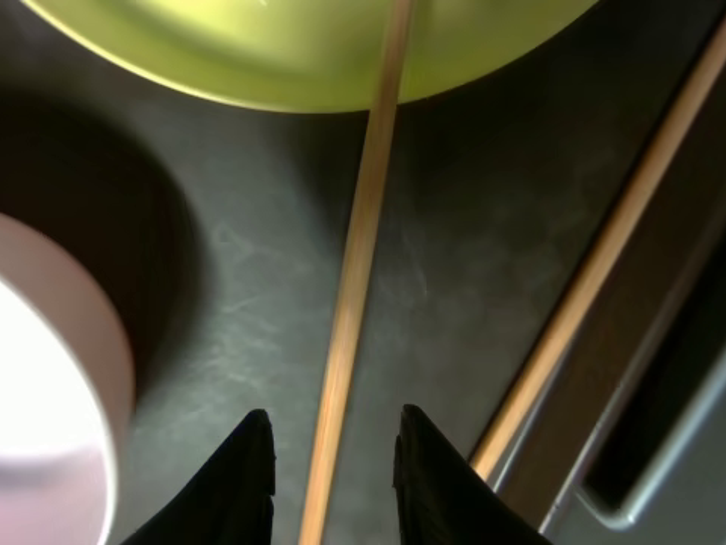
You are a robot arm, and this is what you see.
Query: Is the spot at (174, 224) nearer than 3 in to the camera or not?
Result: no
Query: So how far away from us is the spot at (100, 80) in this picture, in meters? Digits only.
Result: 0.124
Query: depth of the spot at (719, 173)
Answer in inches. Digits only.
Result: 5.5
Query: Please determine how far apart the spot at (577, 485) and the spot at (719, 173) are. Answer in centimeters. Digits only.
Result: 10.2
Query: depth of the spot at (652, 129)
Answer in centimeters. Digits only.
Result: 14.2
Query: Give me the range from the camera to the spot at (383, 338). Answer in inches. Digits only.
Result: 6.1
